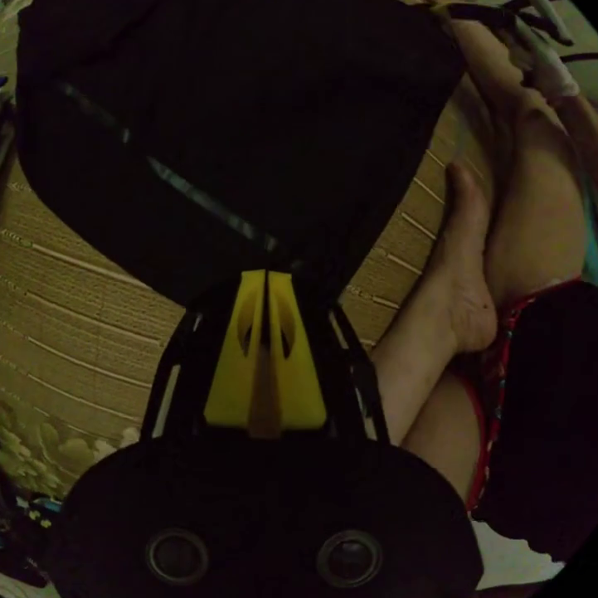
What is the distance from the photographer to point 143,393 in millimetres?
227

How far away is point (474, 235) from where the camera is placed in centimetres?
27.6

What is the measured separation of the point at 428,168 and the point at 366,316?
24.2 cm

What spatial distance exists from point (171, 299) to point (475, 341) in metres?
0.39

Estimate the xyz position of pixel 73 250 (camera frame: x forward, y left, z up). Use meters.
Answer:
(0.167, 0.233, 0.050)

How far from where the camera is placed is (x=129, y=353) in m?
0.21

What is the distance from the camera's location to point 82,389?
0.20 metres

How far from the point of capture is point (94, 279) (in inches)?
7.16

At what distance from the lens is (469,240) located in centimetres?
27.5

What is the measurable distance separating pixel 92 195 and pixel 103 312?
0.410 feet

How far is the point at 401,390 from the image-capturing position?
0.25m

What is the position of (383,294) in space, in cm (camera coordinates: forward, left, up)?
(30.6, -11.4, 0.5)

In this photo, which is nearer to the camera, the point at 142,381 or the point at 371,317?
the point at 142,381

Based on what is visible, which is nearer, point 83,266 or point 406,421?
point 83,266

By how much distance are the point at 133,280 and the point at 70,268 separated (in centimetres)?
8.0

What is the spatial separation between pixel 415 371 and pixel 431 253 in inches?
6.72

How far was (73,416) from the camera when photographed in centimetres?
19.9

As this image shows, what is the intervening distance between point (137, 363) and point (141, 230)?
147 mm

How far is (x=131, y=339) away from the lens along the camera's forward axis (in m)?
0.21

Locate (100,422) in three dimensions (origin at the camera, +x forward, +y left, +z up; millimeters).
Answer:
(214, 259, -172)
